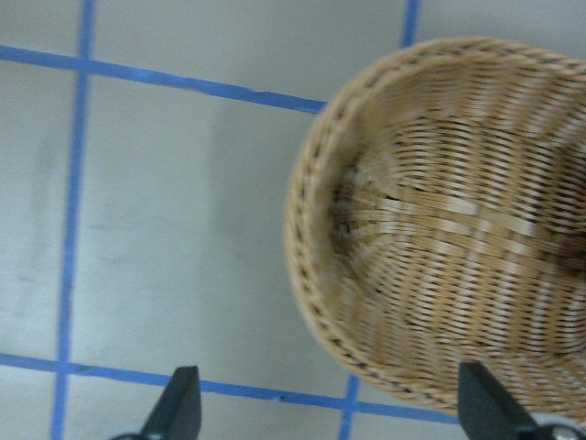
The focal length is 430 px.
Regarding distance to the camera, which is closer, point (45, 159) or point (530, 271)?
point (45, 159)

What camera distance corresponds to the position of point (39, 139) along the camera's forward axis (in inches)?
12.34

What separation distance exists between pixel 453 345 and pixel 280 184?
18.6 cm

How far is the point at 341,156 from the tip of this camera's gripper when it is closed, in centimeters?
17.8

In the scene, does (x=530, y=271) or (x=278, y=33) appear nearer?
(x=278, y=33)

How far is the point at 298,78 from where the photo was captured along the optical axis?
316 mm

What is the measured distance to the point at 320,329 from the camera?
0.273 m

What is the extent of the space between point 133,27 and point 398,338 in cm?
29.9

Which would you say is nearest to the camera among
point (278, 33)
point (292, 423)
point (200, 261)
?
point (278, 33)

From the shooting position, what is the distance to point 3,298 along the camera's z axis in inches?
12.98

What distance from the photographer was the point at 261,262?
0.336m

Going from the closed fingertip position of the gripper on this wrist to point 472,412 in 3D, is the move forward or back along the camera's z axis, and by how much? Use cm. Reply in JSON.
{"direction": "back", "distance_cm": 2.6}

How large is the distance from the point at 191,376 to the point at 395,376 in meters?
0.182

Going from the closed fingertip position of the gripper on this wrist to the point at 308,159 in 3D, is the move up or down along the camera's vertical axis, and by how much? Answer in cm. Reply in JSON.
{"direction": "up", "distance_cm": 9.7}

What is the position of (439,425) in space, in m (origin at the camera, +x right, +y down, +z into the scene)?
(0.125, 0.177, 0.367)

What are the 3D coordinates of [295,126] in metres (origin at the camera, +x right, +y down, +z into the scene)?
(0.001, -0.072, 0.322)

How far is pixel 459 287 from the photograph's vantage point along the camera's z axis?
13.40 inches

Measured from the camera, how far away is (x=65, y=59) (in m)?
0.306

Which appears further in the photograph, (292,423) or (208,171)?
(292,423)

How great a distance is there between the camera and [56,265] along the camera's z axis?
328 mm

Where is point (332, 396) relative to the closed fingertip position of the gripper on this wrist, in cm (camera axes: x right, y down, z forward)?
(2.0, 8.9, 19.6)

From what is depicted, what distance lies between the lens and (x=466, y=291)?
34.1 cm

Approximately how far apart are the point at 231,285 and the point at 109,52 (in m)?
0.195

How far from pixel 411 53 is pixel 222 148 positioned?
14.8 centimetres

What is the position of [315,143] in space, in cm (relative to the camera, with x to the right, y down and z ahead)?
(1.3, -4.8, 26.3)

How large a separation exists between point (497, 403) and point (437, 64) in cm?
21.1

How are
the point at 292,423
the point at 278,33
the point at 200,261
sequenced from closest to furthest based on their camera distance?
the point at 278,33
the point at 200,261
the point at 292,423
